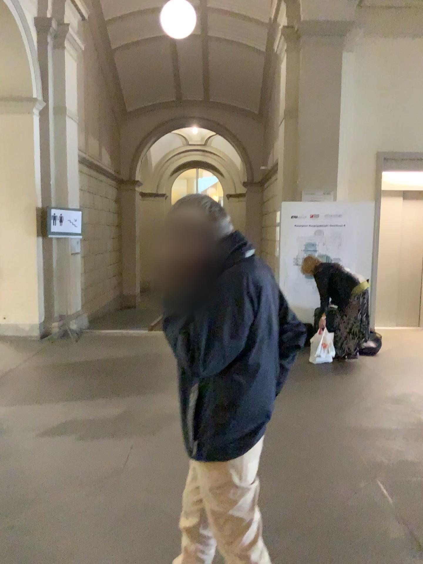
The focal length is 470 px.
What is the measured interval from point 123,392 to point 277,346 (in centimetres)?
313

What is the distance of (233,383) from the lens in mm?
1443

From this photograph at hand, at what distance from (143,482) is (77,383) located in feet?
6.63

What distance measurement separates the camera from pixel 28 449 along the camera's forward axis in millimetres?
3266

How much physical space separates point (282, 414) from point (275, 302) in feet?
9.03

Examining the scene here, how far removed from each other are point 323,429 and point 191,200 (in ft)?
9.05

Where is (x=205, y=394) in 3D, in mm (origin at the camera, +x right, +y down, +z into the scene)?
(-23, 356, 1467)

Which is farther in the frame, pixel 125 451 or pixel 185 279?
pixel 125 451

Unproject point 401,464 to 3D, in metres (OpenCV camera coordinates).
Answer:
(1.24, 1.22, 3.10)

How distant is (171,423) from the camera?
12.2ft

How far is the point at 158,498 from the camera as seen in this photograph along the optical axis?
2.69 m

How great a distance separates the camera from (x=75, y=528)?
2.40 m

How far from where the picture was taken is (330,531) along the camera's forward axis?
2416mm

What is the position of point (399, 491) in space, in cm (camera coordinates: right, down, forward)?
(111, 125, 279)

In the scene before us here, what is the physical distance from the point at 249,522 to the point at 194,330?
689mm

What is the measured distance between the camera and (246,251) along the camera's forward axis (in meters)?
1.53

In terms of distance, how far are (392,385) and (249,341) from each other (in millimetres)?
3838

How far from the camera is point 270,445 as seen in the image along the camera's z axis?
3.38 meters

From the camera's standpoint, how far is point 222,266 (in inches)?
58.8
